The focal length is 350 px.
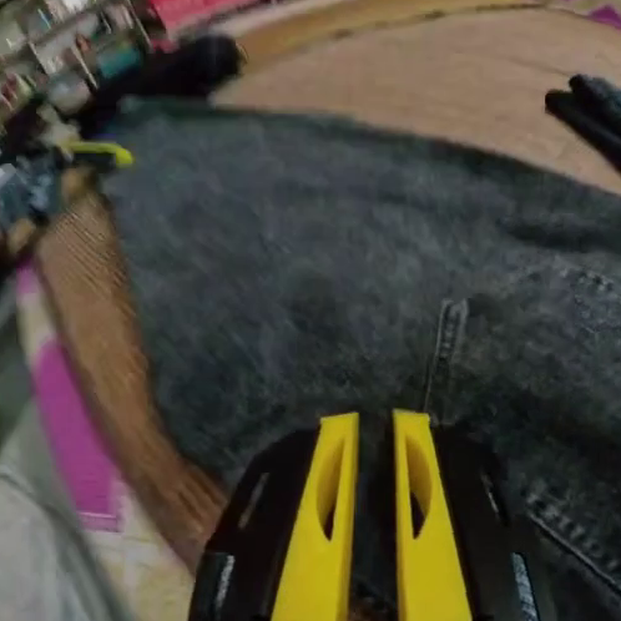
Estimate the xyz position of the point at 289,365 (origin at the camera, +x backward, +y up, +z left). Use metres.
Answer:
(-0.231, -0.036, 0.014)

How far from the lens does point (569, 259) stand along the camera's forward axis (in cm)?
21.3

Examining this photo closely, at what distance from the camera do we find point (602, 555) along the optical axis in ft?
0.318

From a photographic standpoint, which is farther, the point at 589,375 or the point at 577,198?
the point at 577,198

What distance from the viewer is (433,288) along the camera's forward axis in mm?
238

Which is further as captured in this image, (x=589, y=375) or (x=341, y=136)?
(x=341, y=136)

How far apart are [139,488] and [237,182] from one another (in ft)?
1.083

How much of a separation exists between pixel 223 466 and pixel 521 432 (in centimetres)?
17.4

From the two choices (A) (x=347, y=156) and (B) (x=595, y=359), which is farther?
(A) (x=347, y=156)

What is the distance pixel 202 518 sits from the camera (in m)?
0.197

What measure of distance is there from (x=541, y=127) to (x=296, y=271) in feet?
1.185

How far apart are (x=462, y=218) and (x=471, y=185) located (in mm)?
45

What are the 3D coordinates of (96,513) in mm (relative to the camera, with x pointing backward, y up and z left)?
(-232, -149, 188)

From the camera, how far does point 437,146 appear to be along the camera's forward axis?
33.6 centimetres

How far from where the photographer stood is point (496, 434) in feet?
0.511

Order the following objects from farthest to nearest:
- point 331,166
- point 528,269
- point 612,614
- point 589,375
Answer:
1. point 331,166
2. point 528,269
3. point 589,375
4. point 612,614

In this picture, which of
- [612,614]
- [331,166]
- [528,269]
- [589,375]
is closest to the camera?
[612,614]

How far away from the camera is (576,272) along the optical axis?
202mm

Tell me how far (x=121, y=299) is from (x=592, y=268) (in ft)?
1.418

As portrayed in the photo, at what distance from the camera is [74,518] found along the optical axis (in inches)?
9.33

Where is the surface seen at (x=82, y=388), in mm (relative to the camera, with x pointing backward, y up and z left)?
(-312, -60, 230)

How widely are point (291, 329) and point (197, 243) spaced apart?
16.4cm

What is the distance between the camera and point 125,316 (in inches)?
13.59
